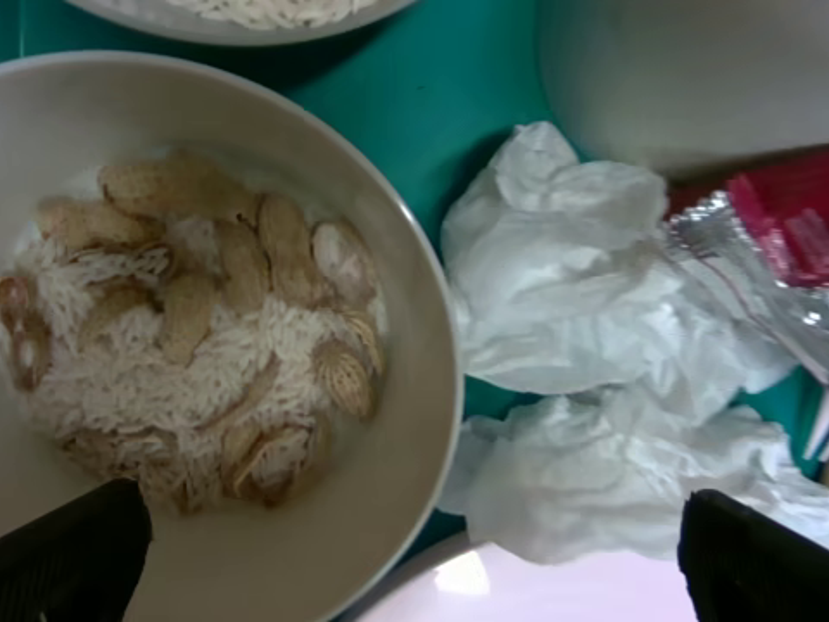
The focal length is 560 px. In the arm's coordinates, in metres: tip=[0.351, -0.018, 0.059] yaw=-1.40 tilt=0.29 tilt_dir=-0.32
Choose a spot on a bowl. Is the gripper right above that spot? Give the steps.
Bowl: at (40, 118)
Where the gripper would land: (385, 408)
Gap right in the picture ≈ -0.067 m
Gap up in the picture ≈ 0.066 m
Picture right, in the arm's axes = (cos(yaw), sin(yaw)) = (cos(-1.40), sin(-1.40)) = (0.170, -0.985)
Picture up, in the arm's axes = (-sin(yaw), cos(yaw)) = (0.985, 0.170)
Move = gap right × picture right + gap up × picture up = -0.067 × (0.170, -0.985) + 0.066 × (0.985, 0.170) = (0.054, 0.077) m
Target = tip + move = (0.351, -0.018) + (0.054, 0.077) = (0.405, 0.059) m
Length of the move = √(0.054² + 0.077²) = 0.094 m
Lined up (within 0.02 m)? 0.094 ≥ 0.02, so no
